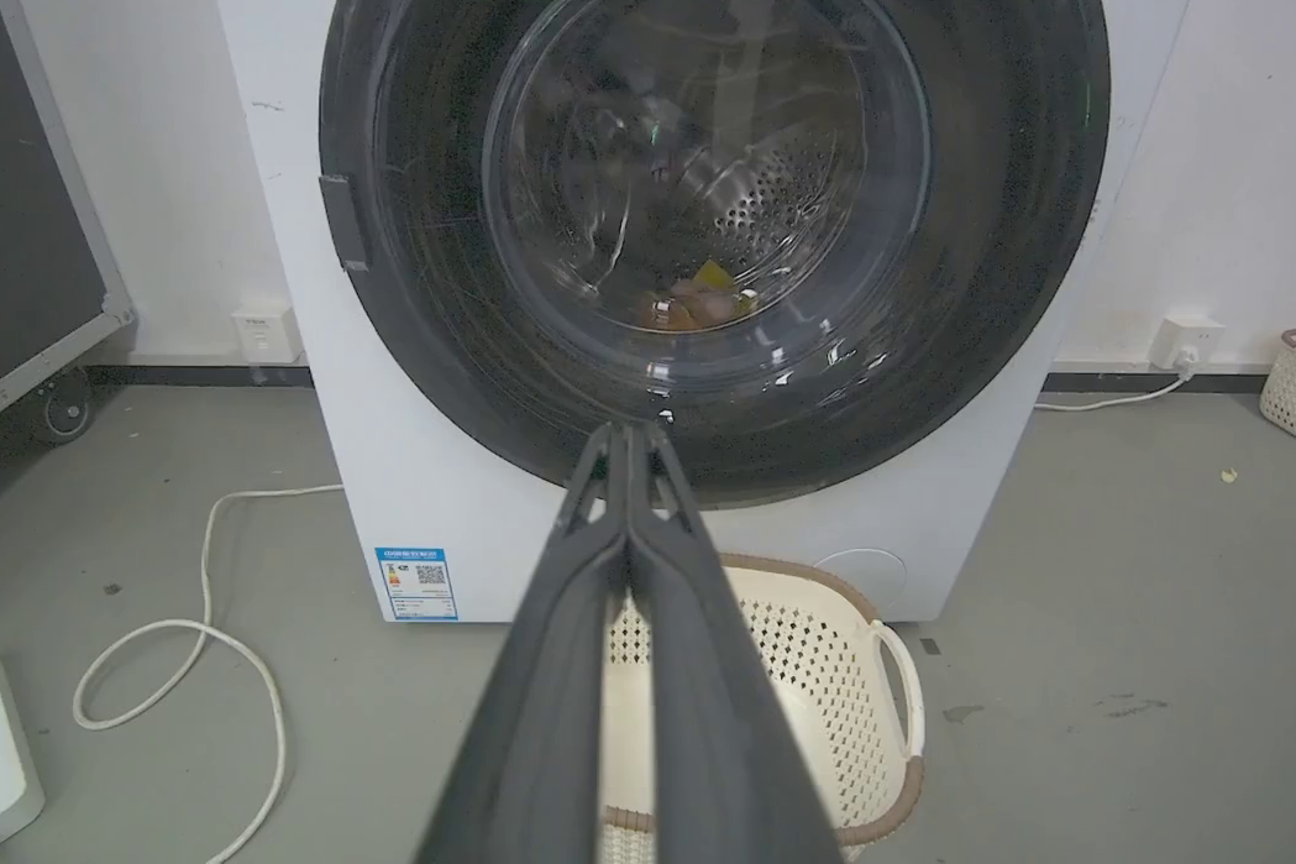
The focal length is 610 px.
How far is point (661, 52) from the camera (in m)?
0.394
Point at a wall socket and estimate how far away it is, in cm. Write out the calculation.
Location: (1191, 334)
Opposite edges: (1172, 369), (1199, 315)
Size in the image = √((1199 - 1172)² + (369 - 315)²) = 60 px
Real size ≈ 10.6 cm
Distance = focal length · real size / size in the image = 610 · 10.6 / 60 = 107.8 cm
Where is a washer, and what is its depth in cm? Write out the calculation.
Location: (697, 200)
Opposite edges: (293, 297), (1075, 297)
Size in the image = 1075 - 293 = 782 px
Real size ≈ 60.0 cm
Distance = focal length · real size / size in the image = 610 · 60.0 / 782 = 46.8 cm
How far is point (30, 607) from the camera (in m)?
0.703
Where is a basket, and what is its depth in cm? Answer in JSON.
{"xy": [818, 633], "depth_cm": 58.2}
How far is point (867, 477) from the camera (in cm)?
55.4
